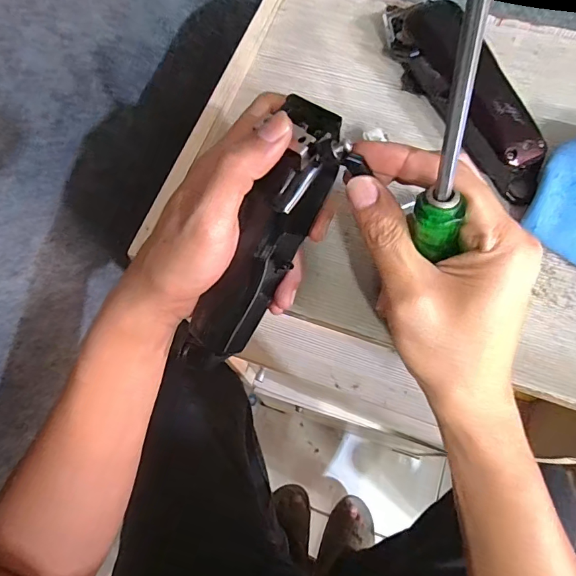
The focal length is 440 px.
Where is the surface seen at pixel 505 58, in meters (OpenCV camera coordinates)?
(0.176, -0.185, 0.350)

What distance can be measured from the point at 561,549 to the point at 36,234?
45.2 cm

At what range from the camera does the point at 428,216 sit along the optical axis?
19.8 centimetres

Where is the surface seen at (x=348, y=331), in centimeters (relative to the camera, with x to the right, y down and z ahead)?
(4.0, 2.8, 28.6)

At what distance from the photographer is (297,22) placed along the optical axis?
377 millimetres

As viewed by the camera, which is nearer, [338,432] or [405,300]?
[405,300]

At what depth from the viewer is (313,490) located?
108.0 cm

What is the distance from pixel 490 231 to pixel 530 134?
13.8cm

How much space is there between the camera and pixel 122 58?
0.444m

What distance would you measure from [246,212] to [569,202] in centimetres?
20.6

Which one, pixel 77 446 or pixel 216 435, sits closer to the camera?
pixel 77 446

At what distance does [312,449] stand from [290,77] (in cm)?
95.2

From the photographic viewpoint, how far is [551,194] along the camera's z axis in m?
0.281

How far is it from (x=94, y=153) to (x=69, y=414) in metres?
0.273

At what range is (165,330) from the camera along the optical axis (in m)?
0.281

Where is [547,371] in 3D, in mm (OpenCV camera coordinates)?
(160, 52, 268)

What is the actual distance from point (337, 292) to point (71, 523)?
0.248 meters

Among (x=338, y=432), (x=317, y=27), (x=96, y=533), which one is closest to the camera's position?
(x=96, y=533)

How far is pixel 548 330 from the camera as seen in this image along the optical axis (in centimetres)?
27.6

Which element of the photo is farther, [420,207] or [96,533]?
[96,533]

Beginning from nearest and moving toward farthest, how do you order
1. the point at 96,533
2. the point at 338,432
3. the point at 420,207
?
the point at 420,207 → the point at 96,533 → the point at 338,432

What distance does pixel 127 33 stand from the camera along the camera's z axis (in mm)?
441

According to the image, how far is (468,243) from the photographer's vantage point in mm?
204
